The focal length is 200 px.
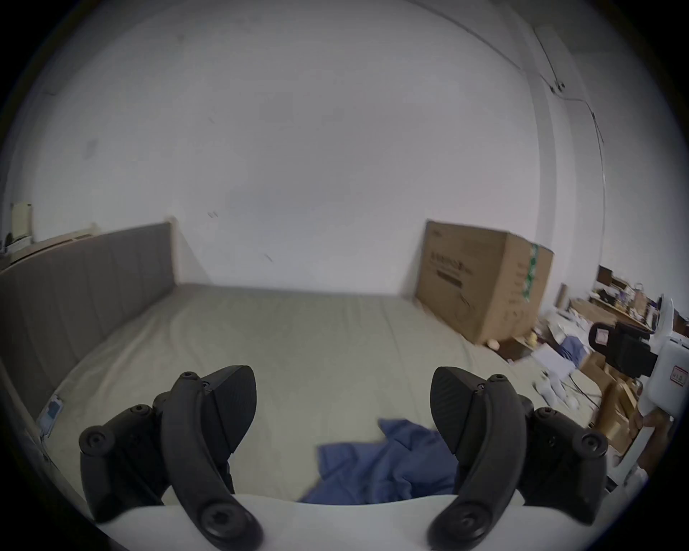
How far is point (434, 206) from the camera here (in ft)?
3.85

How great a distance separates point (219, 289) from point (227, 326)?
1.352 feet

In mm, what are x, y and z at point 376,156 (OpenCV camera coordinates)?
(179, -681, 1018)

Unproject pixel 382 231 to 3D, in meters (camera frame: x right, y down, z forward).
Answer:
(0.216, -0.260, 1.159)

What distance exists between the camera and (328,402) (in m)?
0.43

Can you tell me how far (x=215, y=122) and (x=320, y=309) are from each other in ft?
3.91

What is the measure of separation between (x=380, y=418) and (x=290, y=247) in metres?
0.92

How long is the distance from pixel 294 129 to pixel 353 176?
0.42m

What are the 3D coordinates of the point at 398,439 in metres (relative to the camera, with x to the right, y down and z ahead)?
(0.113, 0.340, 0.328)

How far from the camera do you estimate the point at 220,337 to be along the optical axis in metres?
0.59

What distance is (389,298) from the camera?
3.895 feet

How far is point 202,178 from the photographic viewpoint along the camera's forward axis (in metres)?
0.86

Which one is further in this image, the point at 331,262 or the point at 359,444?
the point at 331,262

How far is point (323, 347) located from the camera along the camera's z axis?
2.135ft

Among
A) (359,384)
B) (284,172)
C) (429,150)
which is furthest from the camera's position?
(429,150)

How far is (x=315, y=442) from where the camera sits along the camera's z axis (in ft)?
1.04

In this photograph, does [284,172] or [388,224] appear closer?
[284,172]

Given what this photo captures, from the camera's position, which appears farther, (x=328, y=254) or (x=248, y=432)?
(x=328, y=254)

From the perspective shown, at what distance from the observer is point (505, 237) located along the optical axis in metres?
0.63

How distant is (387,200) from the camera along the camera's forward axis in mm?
1109

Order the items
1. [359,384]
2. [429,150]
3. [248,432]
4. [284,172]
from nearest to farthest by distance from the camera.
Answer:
[248,432], [359,384], [284,172], [429,150]

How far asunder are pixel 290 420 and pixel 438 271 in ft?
3.37

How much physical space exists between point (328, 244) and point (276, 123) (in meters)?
0.75
